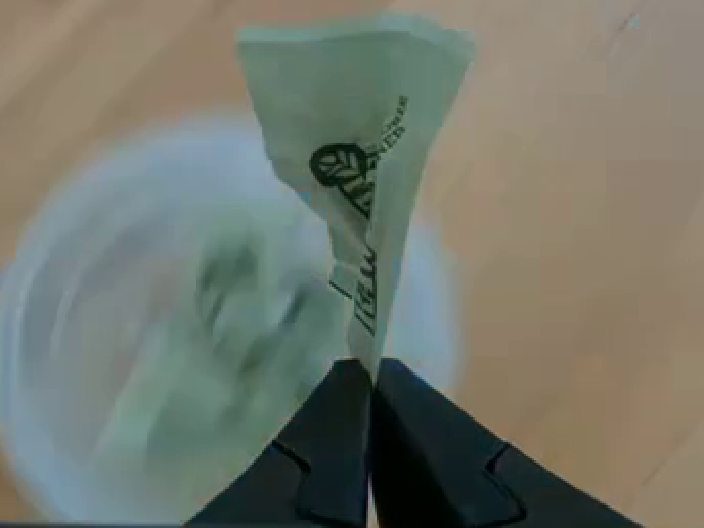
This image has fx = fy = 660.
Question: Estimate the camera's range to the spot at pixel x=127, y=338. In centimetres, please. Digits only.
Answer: 22.7

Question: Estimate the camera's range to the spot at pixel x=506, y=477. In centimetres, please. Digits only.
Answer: 6.7

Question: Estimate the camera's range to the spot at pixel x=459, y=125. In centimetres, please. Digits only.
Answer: 25.8

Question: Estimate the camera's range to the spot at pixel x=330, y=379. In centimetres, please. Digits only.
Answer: 9.6

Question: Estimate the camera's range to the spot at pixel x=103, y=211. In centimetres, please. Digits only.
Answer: 23.4

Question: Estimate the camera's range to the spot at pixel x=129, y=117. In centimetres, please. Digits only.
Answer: 24.1

